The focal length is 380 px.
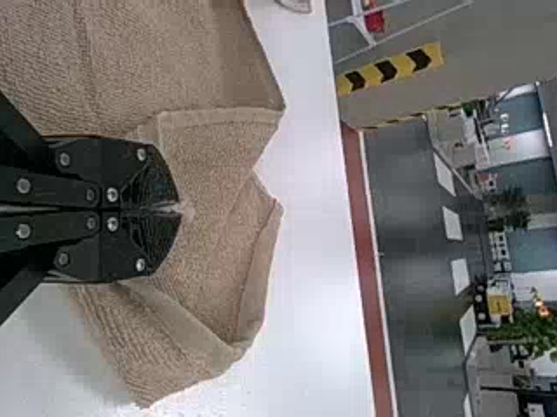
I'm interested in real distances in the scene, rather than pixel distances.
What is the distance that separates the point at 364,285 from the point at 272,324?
2514mm

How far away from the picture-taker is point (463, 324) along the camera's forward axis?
6.321 metres

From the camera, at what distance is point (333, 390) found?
38.5 centimetres

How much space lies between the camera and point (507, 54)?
1967mm

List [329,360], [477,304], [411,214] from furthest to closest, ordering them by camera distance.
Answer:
1. [477,304]
2. [411,214]
3. [329,360]

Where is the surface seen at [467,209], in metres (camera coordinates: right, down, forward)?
(5.013, 0.023, 9.651)

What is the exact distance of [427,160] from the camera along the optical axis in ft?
19.346

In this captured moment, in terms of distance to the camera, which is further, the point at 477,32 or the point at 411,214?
the point at 411,214

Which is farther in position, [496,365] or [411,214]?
[496,365]

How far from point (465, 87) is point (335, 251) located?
7.721 ft

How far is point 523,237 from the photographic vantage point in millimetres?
13032

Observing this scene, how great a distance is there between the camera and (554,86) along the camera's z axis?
955.4 cm

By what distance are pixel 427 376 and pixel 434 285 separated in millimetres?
1341

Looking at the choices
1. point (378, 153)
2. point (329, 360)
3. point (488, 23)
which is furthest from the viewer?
point (378, 153)

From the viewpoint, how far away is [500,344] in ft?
24.289

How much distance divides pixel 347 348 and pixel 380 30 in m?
1.967

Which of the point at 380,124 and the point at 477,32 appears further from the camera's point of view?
the point at 380,124

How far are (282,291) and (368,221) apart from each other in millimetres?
2734

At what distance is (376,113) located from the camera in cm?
267.8

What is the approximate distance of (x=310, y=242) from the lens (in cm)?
40.2

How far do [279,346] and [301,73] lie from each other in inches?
12.17

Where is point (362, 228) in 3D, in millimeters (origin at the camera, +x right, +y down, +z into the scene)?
(650, 153, 2852)

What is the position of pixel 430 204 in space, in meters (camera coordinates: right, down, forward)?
(2.284, -0.066, 5.496)
